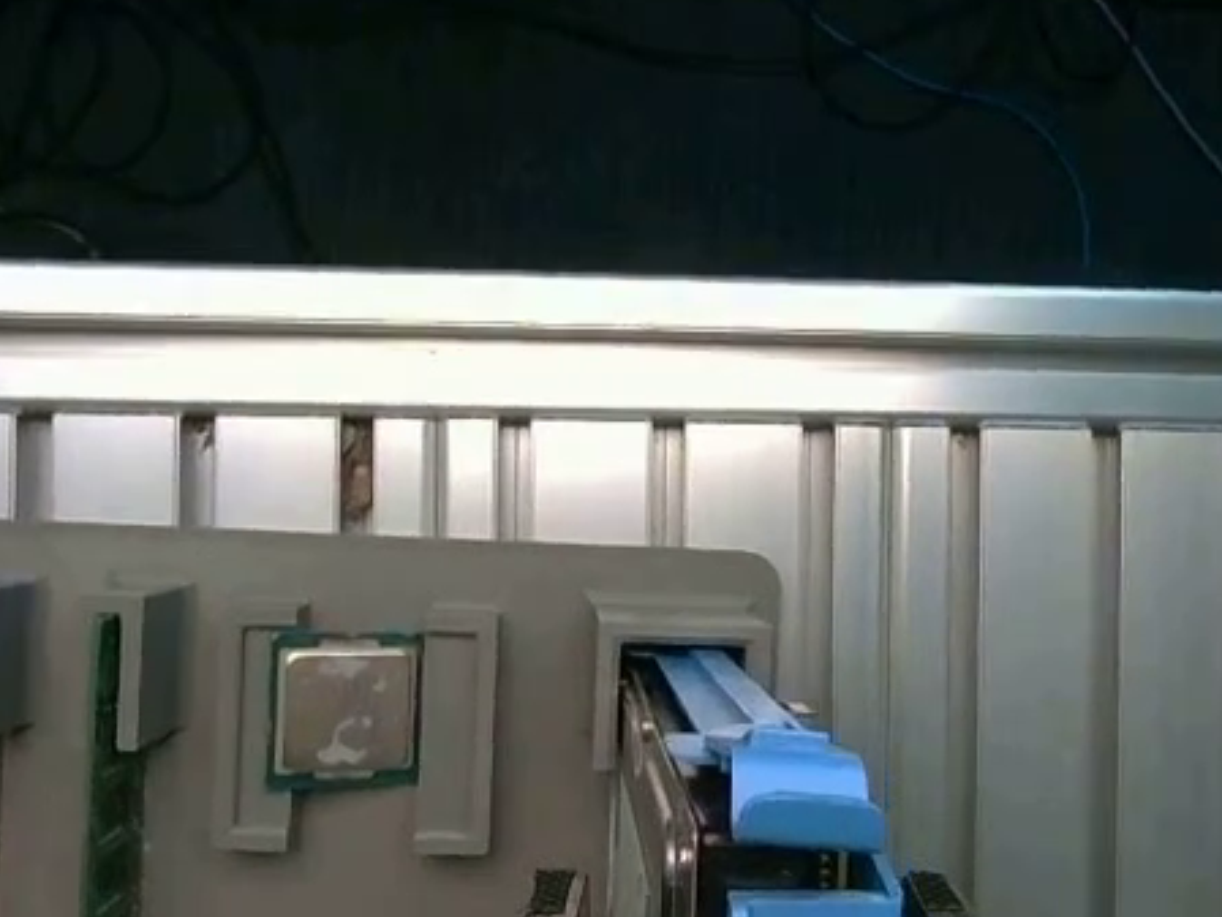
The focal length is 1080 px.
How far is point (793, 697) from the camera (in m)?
0.283
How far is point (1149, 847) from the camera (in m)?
0.292
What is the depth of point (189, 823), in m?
0.263
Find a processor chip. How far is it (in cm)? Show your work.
Position in the image: (341, 687)
Endpoints: (341, 787), (347, 637)
Apparent span = √((347 − 341)² + (787 − 637)²) = 150 px
Physical span ≈ 3.6 cm
Depth = focal length × physical span / apparent span = 1080 × 3.6 / 150 = 25.9 cm
